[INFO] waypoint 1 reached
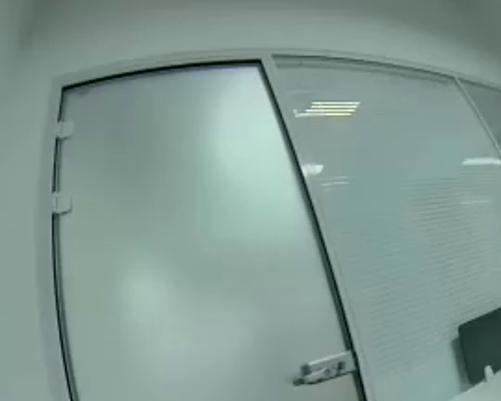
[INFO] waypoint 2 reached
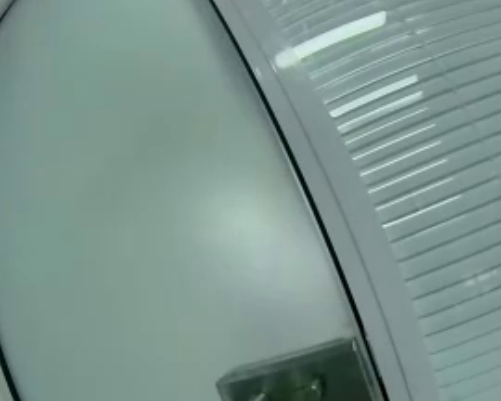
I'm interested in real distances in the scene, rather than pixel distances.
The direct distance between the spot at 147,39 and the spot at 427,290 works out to 57.1cm.
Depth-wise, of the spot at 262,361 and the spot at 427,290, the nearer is the spot at 427,290.
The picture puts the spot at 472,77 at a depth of 29.0cm.
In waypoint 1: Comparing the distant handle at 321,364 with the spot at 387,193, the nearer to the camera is the distant handle at 321,364.
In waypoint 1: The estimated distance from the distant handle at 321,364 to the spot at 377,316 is 26.5cm.
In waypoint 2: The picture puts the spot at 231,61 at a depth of 40.8cm.
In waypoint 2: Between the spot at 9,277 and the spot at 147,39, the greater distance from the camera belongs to the spot at 9,277.
